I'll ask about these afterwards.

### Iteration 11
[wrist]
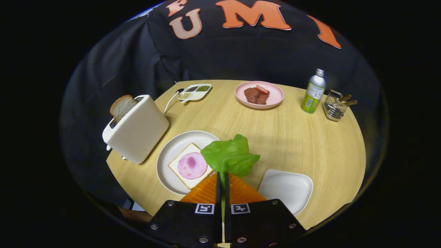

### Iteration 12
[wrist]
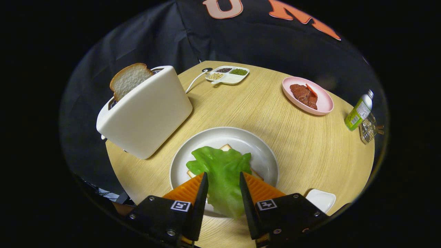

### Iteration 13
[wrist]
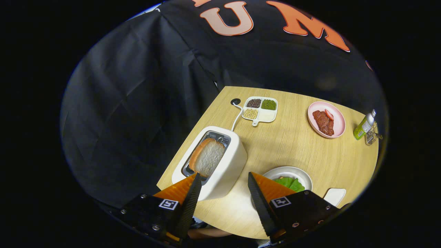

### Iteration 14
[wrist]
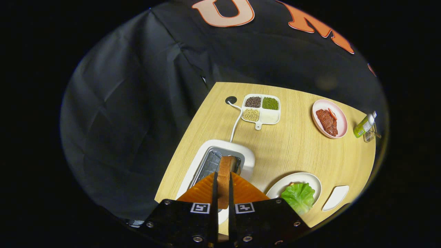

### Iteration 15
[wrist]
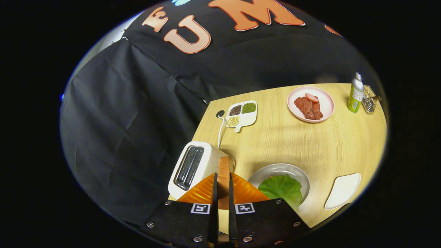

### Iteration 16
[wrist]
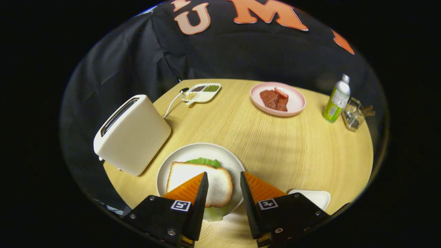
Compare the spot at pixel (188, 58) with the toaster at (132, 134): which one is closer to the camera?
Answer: the toaster at (132, 134)
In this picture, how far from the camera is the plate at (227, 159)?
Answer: about 9.5 inches
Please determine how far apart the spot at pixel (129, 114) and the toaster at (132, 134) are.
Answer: about 2.2 inches
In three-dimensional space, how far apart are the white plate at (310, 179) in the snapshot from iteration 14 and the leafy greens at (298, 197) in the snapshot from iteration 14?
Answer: about 3.1 inches
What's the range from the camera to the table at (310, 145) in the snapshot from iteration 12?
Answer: about 8.3 inches
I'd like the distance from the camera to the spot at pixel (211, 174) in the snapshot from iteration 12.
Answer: about 6.0 inches
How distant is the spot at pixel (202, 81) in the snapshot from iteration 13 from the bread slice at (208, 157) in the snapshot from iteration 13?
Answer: about 33.6 inches
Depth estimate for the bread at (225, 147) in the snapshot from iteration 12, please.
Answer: about 8.6 inches
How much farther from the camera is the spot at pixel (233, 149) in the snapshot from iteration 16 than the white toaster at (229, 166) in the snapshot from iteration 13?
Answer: 1.7 inches
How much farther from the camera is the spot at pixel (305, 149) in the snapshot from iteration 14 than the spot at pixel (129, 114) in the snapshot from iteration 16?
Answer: 5.1 inches
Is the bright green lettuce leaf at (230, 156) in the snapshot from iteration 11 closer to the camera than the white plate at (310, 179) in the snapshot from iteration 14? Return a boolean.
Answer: true
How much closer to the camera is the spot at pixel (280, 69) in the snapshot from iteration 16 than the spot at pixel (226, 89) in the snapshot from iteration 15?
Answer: 16.9 inches
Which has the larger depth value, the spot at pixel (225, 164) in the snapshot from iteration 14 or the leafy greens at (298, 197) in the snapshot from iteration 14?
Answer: the leafy greens at (298, 197) in the snapshot from iteration 14
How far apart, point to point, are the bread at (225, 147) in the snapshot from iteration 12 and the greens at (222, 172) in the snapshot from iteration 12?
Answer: about 2.8 inches
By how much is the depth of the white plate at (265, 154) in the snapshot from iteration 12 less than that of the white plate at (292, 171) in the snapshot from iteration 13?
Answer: 3.2 inches
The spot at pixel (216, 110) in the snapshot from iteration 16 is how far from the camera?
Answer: about 15.4 inches
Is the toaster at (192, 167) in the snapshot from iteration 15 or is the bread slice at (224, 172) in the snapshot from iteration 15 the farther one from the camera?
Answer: the toaster
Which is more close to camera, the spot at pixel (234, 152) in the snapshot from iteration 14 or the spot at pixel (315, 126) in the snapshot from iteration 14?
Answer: the spot at pixel (234, 152) in the snapshot from iteration 14
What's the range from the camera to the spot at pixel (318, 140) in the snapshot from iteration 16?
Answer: about 8.9 inches
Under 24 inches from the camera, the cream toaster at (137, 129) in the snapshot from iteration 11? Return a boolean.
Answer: true
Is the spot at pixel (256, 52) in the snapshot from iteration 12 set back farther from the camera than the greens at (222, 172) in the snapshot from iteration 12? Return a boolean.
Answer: true
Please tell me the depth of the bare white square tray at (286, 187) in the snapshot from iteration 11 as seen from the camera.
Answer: about 7.7 inches
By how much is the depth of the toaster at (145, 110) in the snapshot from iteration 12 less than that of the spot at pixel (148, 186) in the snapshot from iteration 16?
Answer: 2.1 inches
